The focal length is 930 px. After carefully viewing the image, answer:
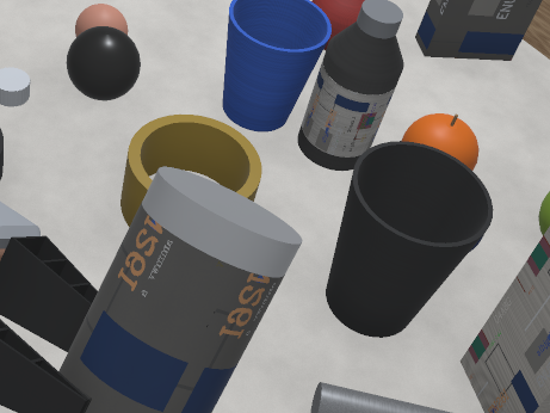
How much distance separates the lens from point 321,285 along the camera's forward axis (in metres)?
0.64

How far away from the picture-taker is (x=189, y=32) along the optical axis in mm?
807

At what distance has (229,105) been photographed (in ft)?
2.40

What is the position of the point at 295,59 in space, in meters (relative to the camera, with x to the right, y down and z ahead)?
(0.015, -0.107, 0.676)

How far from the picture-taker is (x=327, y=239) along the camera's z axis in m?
0.68

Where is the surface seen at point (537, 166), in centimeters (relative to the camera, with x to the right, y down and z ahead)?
(21.9, -3.3, 78.8)

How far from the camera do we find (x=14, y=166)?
65.3 centimetres

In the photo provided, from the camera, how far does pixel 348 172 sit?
2.394ft

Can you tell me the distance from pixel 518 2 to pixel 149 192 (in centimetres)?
57.0

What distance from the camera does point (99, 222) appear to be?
2.086 ft

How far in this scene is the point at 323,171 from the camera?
72.4 centimetres

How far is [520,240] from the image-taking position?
72.1cm

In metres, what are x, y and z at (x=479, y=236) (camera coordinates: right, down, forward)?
(0.119, 0.018, 0.550)
